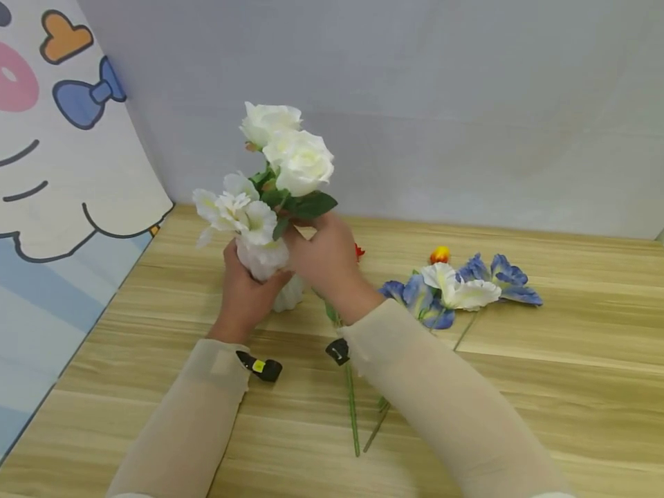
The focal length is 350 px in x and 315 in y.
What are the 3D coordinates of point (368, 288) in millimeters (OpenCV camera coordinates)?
(39, 46, 377)

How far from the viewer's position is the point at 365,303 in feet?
1.21

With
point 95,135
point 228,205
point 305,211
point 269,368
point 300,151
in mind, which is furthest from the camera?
point 95,135

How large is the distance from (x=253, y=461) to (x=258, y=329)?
0.659ft

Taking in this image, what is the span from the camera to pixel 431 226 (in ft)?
2.31

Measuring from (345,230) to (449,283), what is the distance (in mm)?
279

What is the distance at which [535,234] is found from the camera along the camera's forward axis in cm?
69.0

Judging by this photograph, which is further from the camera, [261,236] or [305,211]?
[261,236]

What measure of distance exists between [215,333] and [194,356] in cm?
4.3

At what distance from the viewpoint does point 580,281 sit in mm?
618

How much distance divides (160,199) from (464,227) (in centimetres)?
63.3

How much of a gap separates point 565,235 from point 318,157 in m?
0.59

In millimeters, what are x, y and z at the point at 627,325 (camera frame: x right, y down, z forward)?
(480, 137, 555)

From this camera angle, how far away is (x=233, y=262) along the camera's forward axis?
0.50m

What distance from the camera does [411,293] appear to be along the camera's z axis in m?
0.56

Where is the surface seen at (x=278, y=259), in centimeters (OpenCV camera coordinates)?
(-6.9, 1.6, 46.0)

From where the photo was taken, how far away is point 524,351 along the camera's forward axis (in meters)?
0.53

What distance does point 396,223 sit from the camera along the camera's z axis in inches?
27.70

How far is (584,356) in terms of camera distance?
52.2 centimetres

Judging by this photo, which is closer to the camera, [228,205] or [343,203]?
[228,205]

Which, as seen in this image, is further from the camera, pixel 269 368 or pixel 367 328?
pixel 269 368

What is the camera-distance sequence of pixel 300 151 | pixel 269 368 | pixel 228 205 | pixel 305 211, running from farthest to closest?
1. pixel 269 368
2. pixel 228 205
3. pixel 305 211
4. pixel 300 151

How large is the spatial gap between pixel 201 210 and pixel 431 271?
0.37 metres
